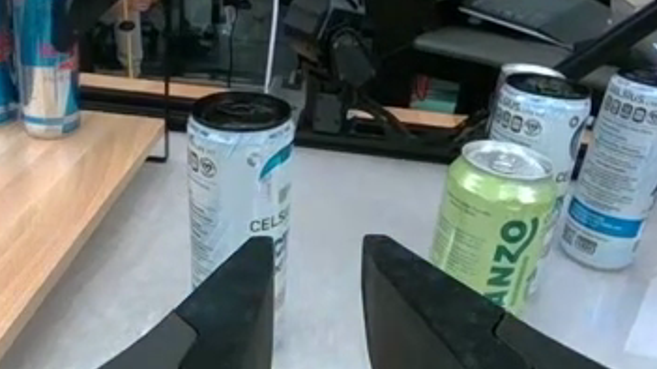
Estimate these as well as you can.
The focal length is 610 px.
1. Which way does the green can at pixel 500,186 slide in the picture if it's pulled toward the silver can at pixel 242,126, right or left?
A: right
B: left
B: left
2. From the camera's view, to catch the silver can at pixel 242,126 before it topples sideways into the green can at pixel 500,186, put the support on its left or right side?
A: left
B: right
B: right
